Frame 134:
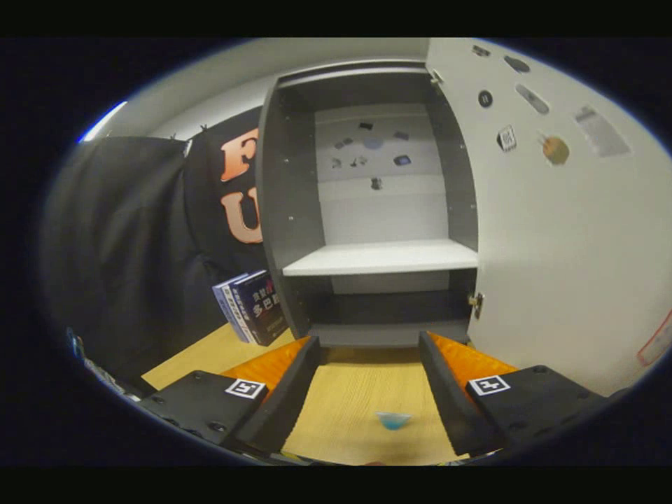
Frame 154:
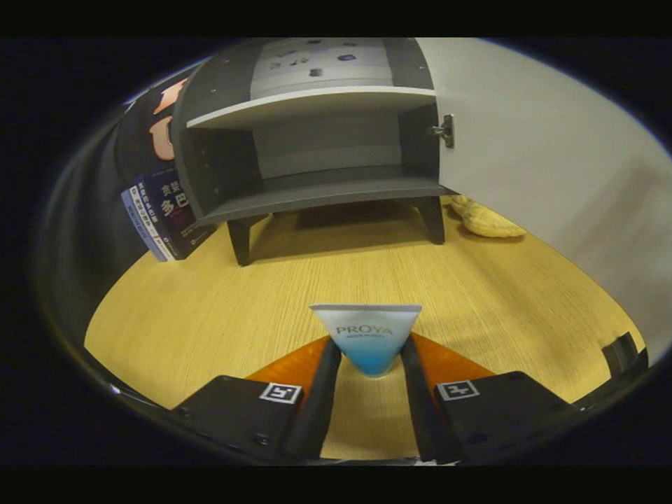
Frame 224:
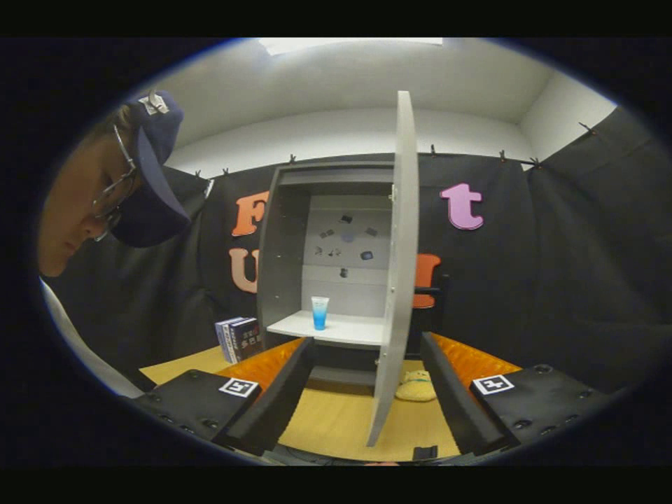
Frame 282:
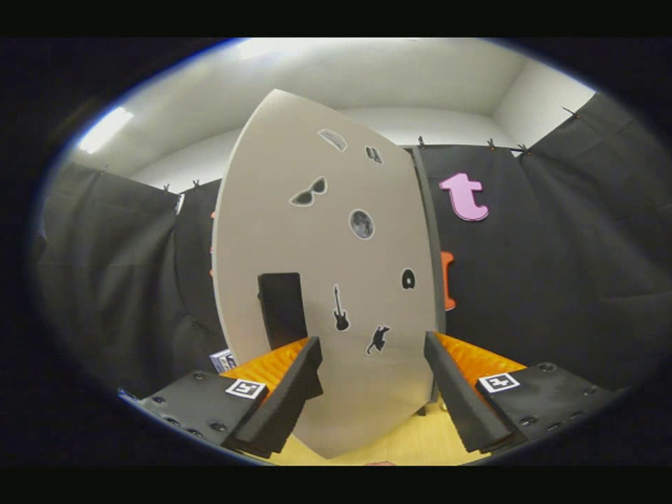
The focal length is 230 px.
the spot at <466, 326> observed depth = 0.79m
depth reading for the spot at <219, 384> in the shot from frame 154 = 0.07m
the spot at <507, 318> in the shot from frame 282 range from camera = 0.74m
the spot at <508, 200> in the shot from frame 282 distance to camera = 0.80m
